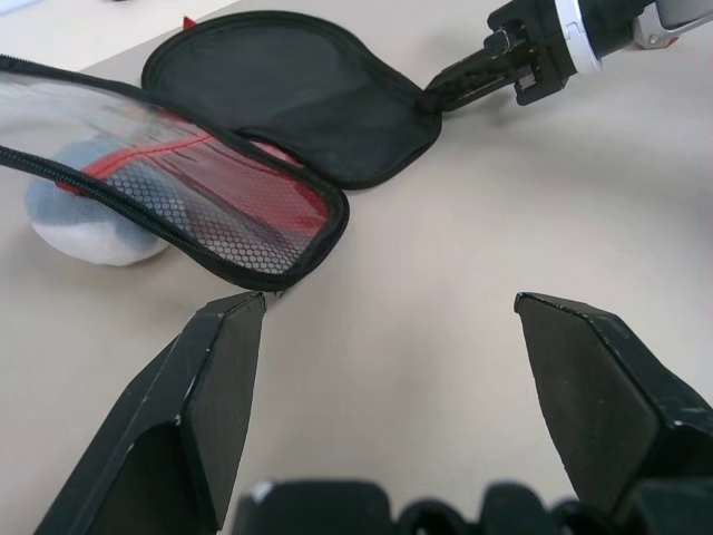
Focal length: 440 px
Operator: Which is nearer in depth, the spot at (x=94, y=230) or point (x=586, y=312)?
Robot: Point (x=586, y=312).
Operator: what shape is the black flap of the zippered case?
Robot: it's round, like a slightly squashed circle.
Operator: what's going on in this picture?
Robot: a robot's wrist camera looks down at a pale table where another black gripper is holding the flap of a clear, black and red zippered case, with a blue and white soft-looking thing beside it.
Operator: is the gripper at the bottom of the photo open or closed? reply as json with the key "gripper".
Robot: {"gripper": "open"}
